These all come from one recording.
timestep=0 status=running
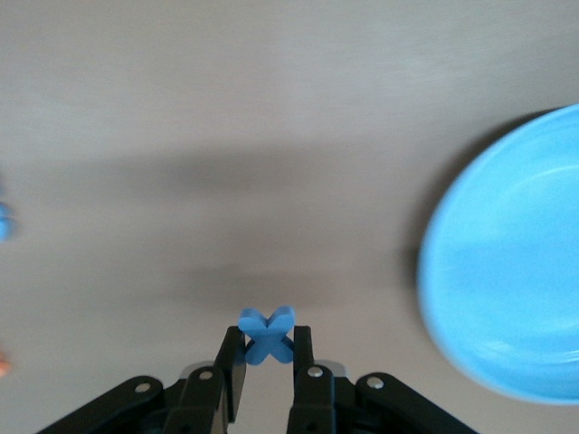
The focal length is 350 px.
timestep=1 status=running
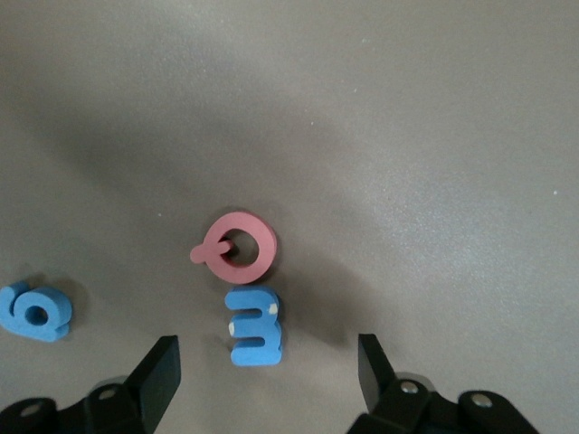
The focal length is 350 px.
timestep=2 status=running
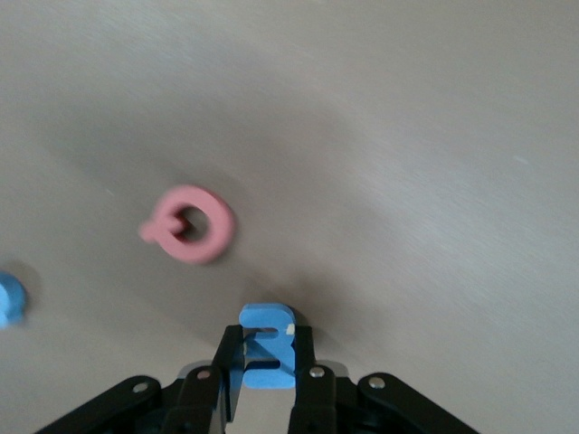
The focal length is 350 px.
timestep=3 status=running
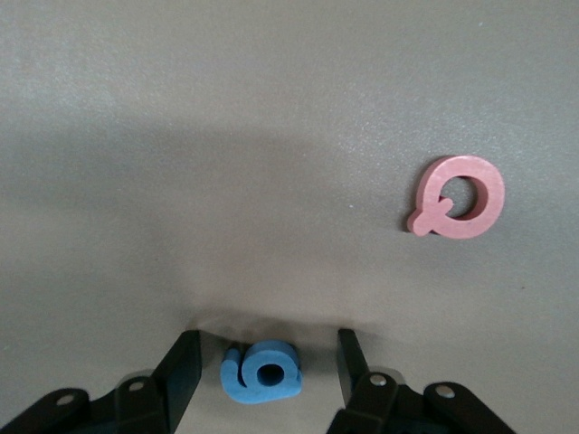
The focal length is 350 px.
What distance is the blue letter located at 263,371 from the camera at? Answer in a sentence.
The blue letter located at 263,371 is at a depth of 151mm.
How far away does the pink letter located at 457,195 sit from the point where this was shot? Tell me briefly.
The depth of the pink letter located at 457,195 is 141mm.
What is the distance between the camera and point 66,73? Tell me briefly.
In camera coordinates, point 66,73 has a depth of 132mm.
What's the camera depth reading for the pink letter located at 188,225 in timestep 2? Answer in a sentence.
The estimated depth of the pink letter located at 188,225 in timestep 2 from the camera is 158mm.
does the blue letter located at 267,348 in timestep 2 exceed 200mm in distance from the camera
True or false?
false
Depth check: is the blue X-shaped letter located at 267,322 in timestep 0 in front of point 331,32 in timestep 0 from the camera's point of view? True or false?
true
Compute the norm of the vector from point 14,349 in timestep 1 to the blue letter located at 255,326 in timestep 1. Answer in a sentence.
Point 14,349 in timestep 1 and the blue letter located at 255,326 in timestep 1 are 129mm apart.
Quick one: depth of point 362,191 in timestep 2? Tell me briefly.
The camera is separated from point 362,191 in timestep 2 by 152mm.
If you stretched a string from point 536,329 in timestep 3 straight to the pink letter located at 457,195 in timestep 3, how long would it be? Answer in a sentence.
Point 536,329 in timestep 3 and the pink letter located at 457,195 in timestep 3 sit about 71mm from each other.
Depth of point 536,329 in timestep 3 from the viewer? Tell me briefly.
Point 536,329 in timestep 3 appears at a camera distance of 152mm.
